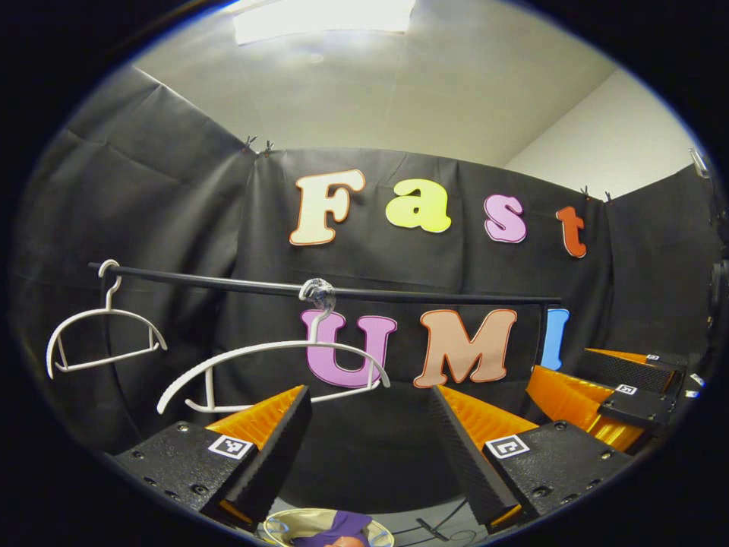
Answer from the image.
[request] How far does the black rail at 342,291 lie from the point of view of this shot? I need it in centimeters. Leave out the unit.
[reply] 29.9
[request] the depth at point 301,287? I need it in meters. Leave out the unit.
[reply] 0.290
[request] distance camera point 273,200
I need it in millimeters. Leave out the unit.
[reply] 880
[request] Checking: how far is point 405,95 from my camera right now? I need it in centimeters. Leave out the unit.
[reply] 138.1
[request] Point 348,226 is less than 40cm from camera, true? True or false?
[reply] false
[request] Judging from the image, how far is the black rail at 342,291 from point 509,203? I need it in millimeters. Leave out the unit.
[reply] 799
